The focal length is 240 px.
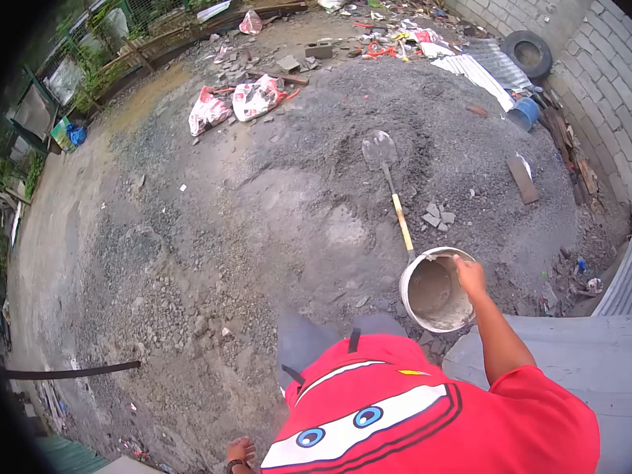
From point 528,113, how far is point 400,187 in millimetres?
1531

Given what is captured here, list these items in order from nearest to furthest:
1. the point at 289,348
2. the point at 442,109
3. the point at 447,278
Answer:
the point at 289,348
the point at 447,278
the point at 442,109

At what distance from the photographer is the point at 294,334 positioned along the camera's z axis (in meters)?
0.684

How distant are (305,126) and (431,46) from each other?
1539mm

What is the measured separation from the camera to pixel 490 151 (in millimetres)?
1429

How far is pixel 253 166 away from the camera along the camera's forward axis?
1.713 meters

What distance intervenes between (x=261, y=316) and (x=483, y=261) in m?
1.451

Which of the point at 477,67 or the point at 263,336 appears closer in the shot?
the point at 263,336

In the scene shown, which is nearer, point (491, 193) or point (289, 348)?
point (289, 348)

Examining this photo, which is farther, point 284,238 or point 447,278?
point 284,238

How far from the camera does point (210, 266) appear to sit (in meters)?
1.520

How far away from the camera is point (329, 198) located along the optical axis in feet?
5.271

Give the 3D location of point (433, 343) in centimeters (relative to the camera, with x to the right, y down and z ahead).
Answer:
(65.9, 61.8, 117.8)

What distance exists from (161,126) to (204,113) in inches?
22.50

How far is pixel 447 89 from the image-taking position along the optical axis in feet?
5.035

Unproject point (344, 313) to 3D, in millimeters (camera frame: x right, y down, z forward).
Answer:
(162, 448, 1365)

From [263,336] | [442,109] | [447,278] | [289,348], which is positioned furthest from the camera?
[442,109]

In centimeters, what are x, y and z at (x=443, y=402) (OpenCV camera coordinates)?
(13.6, 18.7, 19.5)

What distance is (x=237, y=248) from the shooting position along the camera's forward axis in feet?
5.117

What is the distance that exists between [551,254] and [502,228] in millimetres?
542

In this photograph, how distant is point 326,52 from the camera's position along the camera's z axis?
1821mm

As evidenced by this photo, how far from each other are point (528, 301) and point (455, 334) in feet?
1.885

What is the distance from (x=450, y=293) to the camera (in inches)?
39.15
